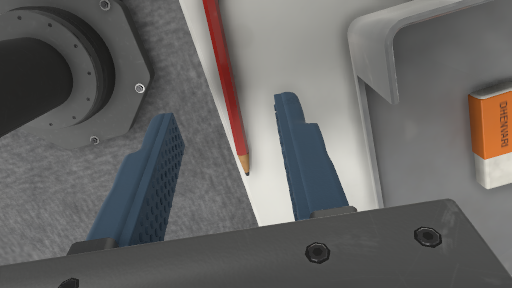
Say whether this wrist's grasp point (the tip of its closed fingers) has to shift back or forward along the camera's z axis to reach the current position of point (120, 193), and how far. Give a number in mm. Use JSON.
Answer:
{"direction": "back", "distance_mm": 48}

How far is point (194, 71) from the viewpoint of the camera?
90.5 cm

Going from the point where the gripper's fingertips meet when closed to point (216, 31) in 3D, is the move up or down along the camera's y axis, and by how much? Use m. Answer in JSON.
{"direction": "up", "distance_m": 0.047}

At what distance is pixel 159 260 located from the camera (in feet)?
0.22

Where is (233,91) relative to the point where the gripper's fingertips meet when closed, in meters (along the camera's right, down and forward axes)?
(0.001, -0.018, 0.025)

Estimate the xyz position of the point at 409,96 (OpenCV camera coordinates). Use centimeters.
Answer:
(8.8, -2.7, 18.4)

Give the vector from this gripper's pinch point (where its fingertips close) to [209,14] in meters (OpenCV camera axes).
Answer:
(-0.010, -0.054, 0.009)

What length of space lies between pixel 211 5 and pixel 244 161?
8.9cm

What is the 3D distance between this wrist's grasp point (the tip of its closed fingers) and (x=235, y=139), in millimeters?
39

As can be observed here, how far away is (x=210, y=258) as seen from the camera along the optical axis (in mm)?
65

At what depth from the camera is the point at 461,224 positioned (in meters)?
0.06

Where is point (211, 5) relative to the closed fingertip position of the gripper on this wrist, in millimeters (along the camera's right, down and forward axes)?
(-9, -58, 7)

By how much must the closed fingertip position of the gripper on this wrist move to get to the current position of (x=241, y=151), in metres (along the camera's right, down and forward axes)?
(0.005, 0.016, 0.040)

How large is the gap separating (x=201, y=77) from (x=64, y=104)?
351 millimetres

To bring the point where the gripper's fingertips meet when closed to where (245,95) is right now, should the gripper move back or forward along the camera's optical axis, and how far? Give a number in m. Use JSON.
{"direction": "forward", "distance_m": 0.033}

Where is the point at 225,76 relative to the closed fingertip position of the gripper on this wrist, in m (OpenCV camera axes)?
(-0.003, -0.026, 0.022)

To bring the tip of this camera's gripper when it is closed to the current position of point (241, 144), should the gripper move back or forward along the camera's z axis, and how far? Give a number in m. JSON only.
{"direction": "forward", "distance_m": 0.038}

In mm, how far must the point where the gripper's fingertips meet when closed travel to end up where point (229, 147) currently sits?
849

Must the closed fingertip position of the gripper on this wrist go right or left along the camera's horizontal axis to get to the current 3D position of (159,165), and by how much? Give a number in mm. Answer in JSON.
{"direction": "left", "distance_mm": 22}
